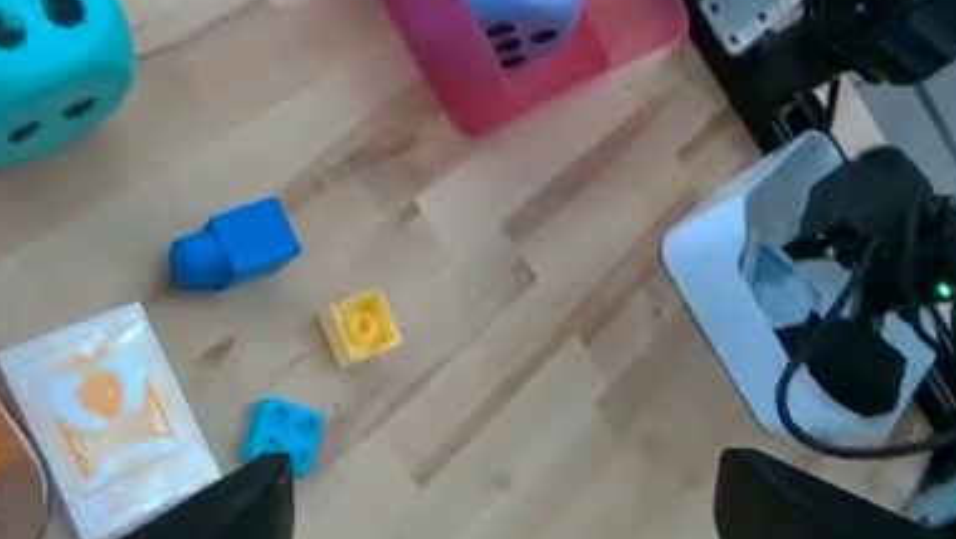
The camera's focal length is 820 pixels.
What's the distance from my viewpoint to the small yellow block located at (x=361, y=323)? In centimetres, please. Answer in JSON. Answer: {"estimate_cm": 44}
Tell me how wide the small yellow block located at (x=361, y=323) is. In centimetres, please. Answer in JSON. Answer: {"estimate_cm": 4}
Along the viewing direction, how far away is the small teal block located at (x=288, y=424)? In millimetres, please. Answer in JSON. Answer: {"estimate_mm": 403}
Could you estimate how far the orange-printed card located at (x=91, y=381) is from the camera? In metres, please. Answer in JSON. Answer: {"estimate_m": 0.36}
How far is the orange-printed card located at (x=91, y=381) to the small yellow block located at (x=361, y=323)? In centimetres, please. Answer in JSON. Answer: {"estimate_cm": 14}
